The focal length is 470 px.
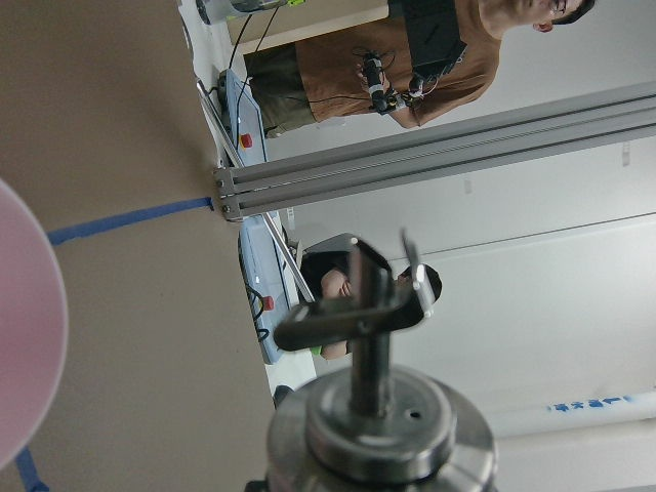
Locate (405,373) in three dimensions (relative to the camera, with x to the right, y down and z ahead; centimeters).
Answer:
(3.3, 5.5, 20.3)

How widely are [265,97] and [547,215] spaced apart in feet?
5.354

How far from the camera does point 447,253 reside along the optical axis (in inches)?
99.52

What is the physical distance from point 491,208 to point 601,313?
80.6cm

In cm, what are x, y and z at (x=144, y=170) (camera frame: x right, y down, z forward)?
(-17.1, -6.8, 43.8)

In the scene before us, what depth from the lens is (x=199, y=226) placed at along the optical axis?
1.756 feet

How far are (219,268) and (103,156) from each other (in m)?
0.224

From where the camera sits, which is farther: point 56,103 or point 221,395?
point 221,395

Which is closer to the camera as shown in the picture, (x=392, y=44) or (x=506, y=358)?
(x=392, y=44)

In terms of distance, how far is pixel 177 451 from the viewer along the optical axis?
0.408 m

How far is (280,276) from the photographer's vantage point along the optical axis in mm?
1120

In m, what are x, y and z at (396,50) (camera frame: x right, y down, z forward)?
(0.212, -0.614, 1.502)

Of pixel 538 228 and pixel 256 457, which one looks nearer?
pixel 256 457

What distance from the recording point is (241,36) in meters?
1.165

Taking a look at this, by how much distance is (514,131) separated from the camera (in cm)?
54.6

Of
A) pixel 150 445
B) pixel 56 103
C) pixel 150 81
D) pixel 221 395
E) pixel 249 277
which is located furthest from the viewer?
pixel 249 277

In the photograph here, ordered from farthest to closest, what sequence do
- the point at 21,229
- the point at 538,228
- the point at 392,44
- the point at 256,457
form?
the point at 538,228 → the point at 392,44 → the point at 256,457 → the point at 21,229

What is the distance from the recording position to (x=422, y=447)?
16.5 centimetres

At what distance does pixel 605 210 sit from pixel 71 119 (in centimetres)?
260.4

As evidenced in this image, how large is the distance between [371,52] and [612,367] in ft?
7.005

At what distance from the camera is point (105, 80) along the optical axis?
0.402 meters

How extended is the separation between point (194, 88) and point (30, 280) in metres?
0.512

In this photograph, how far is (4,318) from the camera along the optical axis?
134mm
